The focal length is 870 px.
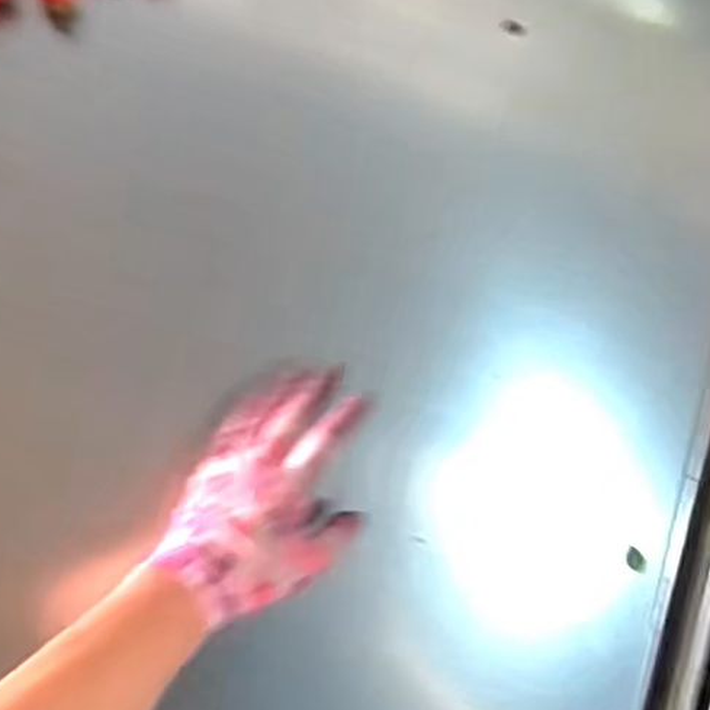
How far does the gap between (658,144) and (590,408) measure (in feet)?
0.69

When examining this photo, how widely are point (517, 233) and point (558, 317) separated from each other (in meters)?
0.08

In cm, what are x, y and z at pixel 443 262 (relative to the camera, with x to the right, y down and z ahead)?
(7.6, -7.9, 76.2)

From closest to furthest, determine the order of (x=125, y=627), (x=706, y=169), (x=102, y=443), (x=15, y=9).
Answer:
(x=125, y=627) → (x=15, y=9) → (x=706, y=169) → (x=102, y=443)

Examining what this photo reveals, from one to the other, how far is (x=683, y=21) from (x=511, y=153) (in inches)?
6.11

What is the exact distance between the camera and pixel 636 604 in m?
0.67

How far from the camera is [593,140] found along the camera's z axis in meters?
0.71

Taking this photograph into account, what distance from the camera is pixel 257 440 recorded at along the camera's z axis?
536 millimetres

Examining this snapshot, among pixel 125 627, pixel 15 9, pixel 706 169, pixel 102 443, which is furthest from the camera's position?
pixel 102 443

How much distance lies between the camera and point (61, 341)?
2.354 feet

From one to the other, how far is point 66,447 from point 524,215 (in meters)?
0.43

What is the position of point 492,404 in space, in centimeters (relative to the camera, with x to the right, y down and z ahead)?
(12.1, 4.4, 76.3)

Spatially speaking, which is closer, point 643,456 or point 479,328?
point 643,456

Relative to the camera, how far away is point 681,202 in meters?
0.68

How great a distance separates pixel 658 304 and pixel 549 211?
11.7 cm

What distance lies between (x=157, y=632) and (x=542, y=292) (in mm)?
445

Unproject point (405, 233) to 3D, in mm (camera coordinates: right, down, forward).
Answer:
(44, -104, 761)

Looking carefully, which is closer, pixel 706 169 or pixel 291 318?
pixel 706 169

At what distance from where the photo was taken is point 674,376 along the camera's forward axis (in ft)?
2.22

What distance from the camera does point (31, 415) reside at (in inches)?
28.15

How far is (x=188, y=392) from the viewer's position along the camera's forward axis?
0.77m

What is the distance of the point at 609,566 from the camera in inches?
27.36
